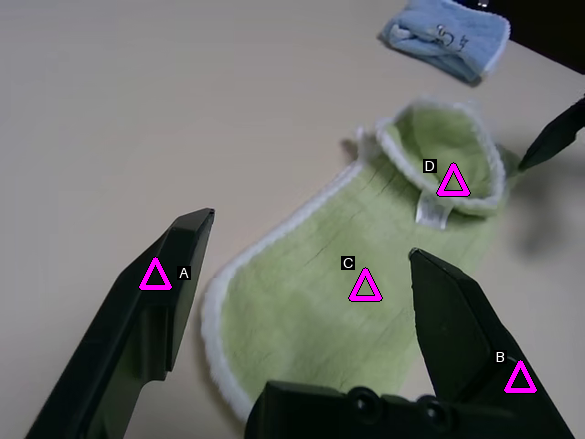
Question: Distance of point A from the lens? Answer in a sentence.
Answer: I'd say 8.6 cm.

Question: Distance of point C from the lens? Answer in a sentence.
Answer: That's 22.6 cm.

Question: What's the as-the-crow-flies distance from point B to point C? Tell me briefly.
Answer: roughly 14.9 cm

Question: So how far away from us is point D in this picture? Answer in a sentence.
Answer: The depth is 29.0 cm.

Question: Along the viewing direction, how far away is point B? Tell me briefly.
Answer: About 7.7 cm from the camera.

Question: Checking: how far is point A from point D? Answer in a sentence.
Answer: My estimate is 26.5 cm.

